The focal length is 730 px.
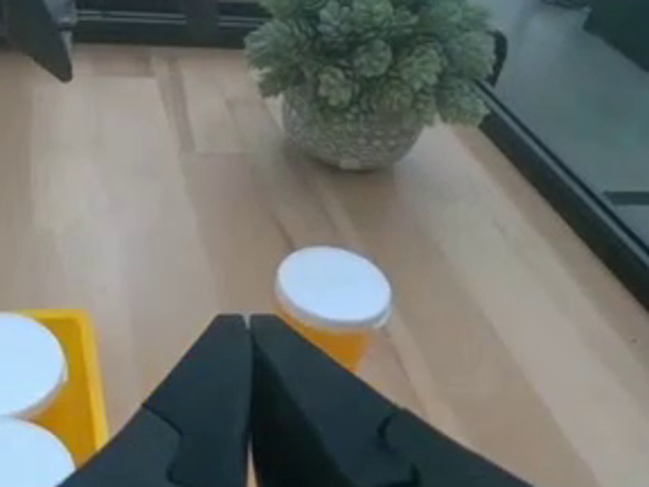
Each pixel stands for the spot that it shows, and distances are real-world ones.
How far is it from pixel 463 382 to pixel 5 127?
0.309 metres

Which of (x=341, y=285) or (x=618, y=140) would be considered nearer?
(x=341, y=285)

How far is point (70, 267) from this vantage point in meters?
0.352

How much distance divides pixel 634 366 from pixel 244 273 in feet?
0.656

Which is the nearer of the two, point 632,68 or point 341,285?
point 341,285

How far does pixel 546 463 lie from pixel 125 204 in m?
0.247

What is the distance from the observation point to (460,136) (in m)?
0.557

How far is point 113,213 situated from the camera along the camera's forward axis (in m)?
0.394

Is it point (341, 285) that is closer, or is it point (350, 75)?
point (341, 285)

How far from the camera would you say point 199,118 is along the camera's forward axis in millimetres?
497

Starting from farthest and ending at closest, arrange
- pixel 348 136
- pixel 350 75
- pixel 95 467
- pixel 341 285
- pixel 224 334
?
1. pixel 348 136
2. pixel 350 75
3. pixel 341 285
4. pixel 224 334
5. pixel 95 467

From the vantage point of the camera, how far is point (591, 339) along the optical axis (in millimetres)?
408

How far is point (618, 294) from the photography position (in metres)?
0.445

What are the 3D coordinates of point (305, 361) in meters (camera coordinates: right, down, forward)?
(-0.003, 0.014, 0.089)

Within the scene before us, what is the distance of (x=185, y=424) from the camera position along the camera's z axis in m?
0.070

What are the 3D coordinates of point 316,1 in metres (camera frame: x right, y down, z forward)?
(-0.006, -0.134, 0.405)

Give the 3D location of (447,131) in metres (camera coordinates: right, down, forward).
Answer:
(0.086, -0.082, 0.559)

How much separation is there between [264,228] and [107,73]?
200 mm

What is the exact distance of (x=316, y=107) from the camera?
0.428 m

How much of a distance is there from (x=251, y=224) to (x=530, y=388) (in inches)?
6.56

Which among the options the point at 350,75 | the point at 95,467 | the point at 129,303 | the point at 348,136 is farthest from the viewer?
the point at 348,136

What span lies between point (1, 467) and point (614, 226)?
1.267 ft

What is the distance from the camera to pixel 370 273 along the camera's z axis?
0.989 feet
